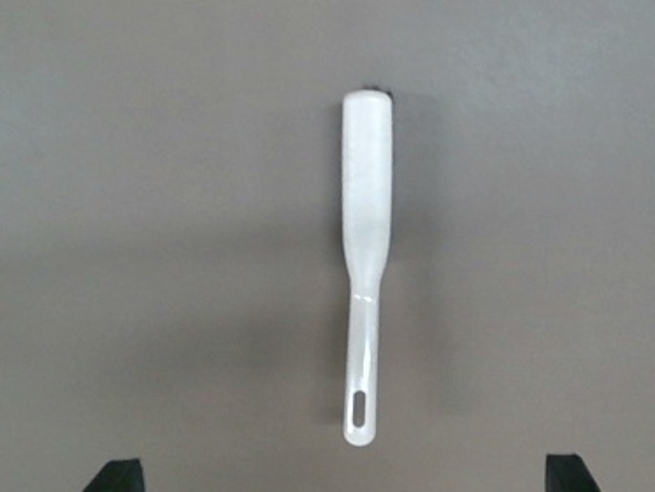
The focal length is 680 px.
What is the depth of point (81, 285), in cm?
60.9
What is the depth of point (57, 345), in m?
0.619
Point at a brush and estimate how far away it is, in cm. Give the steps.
Position in the image: (366, 236)
Edges: (367, 90), (367, 445)
Apparent size = 445 - 90 = 355 px
Actual size ≈ 27.8 cm
Depth = focal length · actual size / apparent size = 680 · 27.8 / 355 = 53.3 cm
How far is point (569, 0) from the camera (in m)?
0.549
